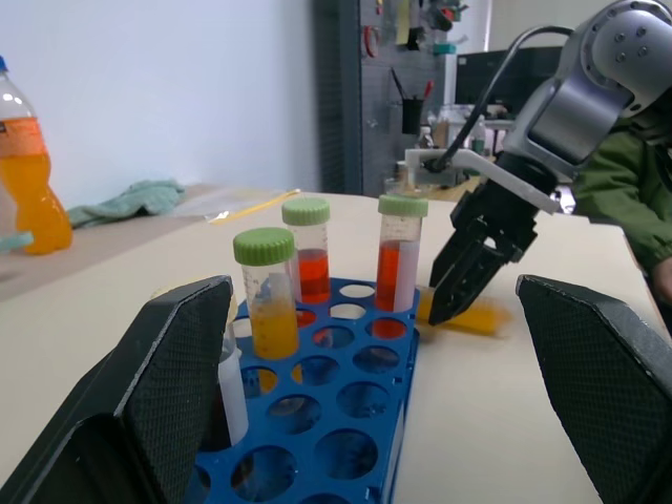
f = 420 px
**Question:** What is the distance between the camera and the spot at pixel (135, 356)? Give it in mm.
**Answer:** 64 millimetres from the camera.

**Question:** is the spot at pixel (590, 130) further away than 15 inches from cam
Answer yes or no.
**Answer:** no

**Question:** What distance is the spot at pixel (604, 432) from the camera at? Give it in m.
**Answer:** That's 0.070 metres.

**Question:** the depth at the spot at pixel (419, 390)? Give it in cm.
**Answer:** 28.0 centimetres or so.

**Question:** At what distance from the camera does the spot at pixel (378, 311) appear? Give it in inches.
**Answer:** The spot at pixel (378, 311) sits about 11.5 inches away.

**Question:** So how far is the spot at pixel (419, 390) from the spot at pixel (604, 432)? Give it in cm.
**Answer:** ~22.0 centimetres

